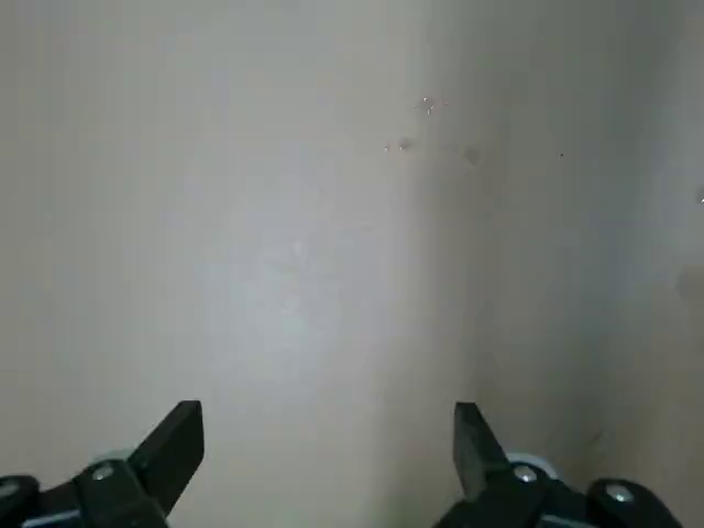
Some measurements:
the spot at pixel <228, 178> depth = 54.7 cm
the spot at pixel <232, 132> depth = 53.5 cm
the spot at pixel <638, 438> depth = 59.5 cm
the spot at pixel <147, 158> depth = 54.6 cm
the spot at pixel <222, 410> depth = 61.4 cm
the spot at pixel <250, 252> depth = 56.5 cm
